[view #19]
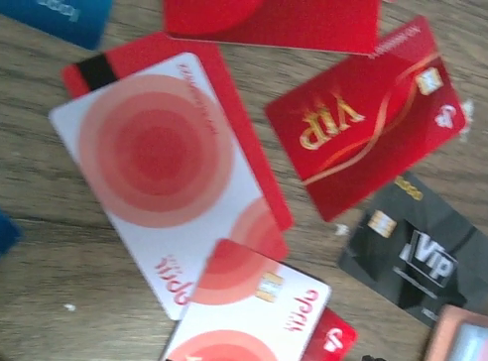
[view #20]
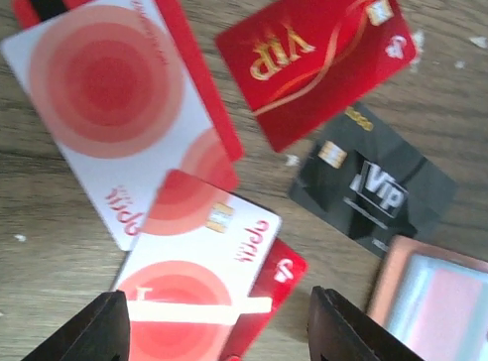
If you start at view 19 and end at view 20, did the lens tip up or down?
down
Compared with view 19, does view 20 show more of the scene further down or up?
down
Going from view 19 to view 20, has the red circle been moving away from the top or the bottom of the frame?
the bottom
